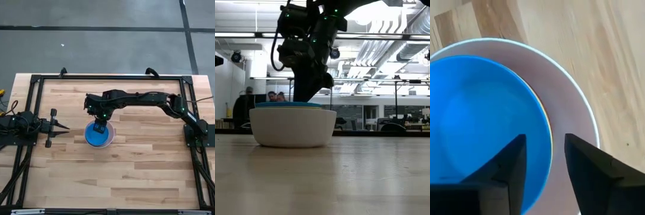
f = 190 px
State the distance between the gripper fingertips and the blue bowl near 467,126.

approximately 8.6 centimetres

